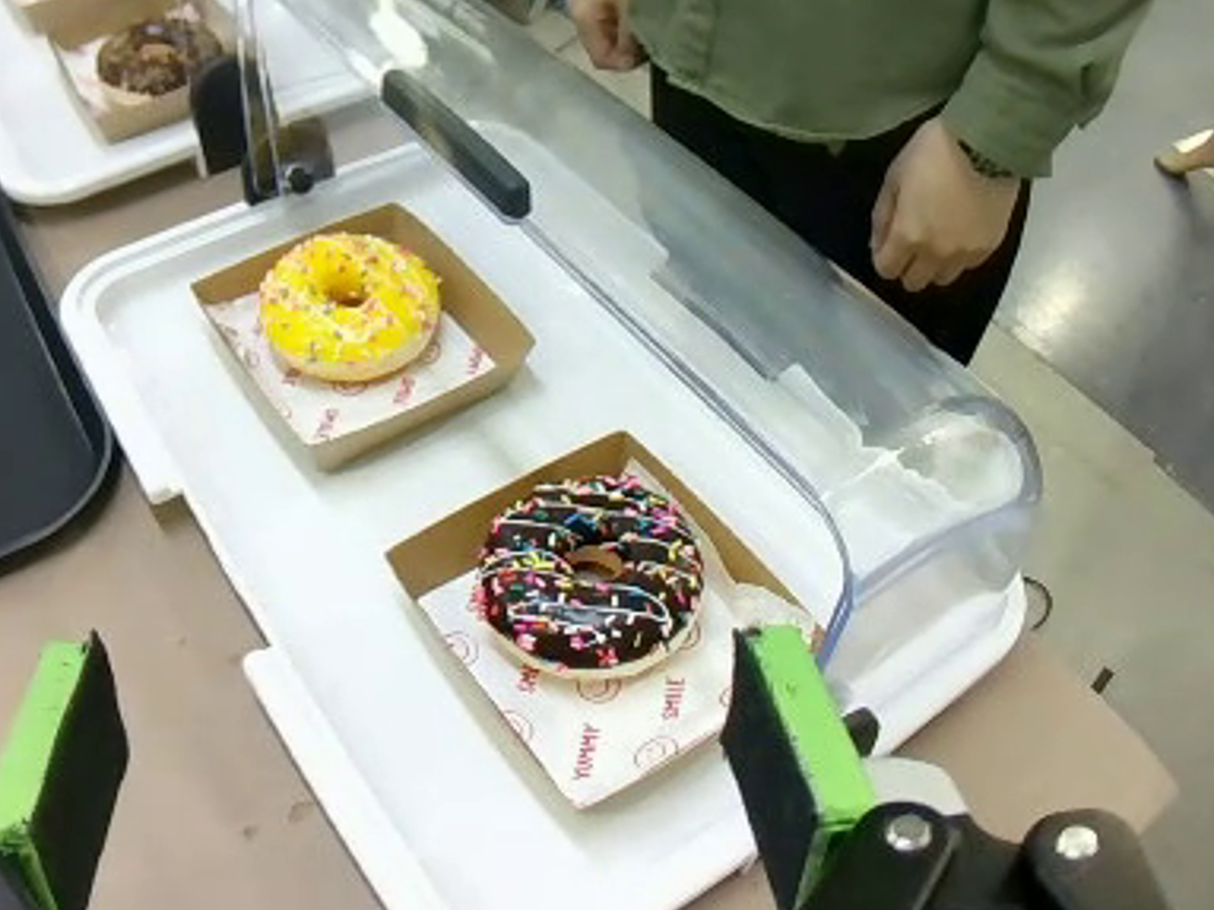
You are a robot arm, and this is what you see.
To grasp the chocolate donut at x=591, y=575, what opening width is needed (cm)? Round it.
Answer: 9 centimeters
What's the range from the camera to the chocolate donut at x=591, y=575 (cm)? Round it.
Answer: 45 centimeters
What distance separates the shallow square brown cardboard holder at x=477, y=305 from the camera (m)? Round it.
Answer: 0.59 meters
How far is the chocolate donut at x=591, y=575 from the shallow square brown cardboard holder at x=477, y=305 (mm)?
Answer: 185 millimeters
